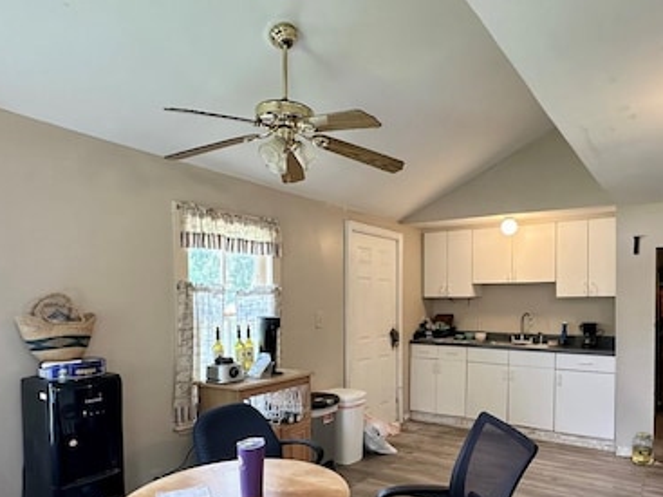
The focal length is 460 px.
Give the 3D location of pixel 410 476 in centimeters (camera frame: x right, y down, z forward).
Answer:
(66, 190, 357)

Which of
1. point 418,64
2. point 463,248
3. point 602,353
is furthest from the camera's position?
point 463,248

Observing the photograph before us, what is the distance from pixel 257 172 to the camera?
373 centimetres

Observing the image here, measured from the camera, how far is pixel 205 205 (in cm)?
348

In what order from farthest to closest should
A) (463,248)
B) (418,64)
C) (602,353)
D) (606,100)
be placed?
(463,248) > (602,353) > (418,64) > (606,100)

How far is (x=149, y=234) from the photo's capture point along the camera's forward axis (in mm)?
3143

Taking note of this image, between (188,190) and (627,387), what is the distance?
13.3ft

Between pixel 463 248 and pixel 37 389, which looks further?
pixel 463 248

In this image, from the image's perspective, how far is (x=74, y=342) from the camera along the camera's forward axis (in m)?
2.56

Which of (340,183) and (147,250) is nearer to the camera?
(147,250)

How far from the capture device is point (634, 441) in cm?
366

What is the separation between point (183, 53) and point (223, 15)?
32cm

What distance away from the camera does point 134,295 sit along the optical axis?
3.03m

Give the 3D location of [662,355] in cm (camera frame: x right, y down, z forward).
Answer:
(416, 133, 518)

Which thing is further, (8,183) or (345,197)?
(345,197)

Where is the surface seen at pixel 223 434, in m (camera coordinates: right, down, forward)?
(-0.52, 0.93, 2.26)

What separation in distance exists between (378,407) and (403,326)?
1001mm

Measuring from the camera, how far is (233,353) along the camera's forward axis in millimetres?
3583

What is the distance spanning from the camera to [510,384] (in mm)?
4573

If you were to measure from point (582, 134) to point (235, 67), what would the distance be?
1.98 m

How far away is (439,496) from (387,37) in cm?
233

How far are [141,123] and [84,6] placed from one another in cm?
78

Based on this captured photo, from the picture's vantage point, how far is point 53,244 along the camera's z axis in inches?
107
